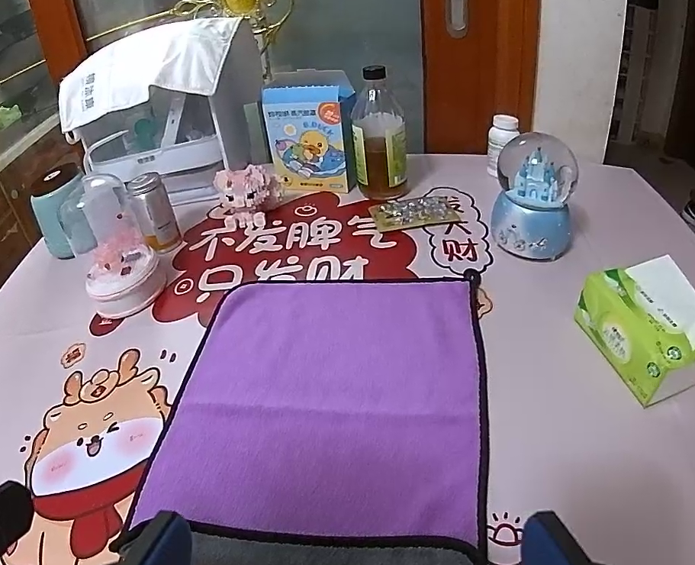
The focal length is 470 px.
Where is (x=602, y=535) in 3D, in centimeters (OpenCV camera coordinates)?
(20.0, 18.5, 28.2)

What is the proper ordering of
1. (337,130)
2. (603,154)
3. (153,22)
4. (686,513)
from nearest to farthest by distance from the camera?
(686,513), (337,130), (153,22), (603,154)

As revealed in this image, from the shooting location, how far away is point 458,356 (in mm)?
434

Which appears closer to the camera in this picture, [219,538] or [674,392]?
[219,538]

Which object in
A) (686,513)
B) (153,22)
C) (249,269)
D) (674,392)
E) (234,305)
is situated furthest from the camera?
(153,22)

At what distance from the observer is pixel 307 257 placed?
591 millimetres

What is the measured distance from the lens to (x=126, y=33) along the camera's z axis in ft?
2.32

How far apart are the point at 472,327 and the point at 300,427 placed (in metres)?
0.20

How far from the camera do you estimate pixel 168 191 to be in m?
0.74

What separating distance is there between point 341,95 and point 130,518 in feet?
1.89

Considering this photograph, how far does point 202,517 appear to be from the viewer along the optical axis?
0.33m

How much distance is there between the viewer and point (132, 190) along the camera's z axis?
1.932 ft

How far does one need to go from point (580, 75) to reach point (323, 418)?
0.73m

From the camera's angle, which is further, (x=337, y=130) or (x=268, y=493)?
(x=337, y=130)

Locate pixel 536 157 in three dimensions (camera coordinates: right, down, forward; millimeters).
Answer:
(217, -156, 507)

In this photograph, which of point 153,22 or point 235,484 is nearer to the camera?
point 235,484

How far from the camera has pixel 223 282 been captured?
1.869 ft

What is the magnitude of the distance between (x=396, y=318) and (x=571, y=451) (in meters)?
0.22

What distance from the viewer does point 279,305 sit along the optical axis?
515 millimetres

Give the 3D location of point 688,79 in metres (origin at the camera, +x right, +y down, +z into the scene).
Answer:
(2.191, -1.519, 2.287)

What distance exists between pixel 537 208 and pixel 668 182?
8.672 ft

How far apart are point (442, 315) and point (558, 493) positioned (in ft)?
0.72

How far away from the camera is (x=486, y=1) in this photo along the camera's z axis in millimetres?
659
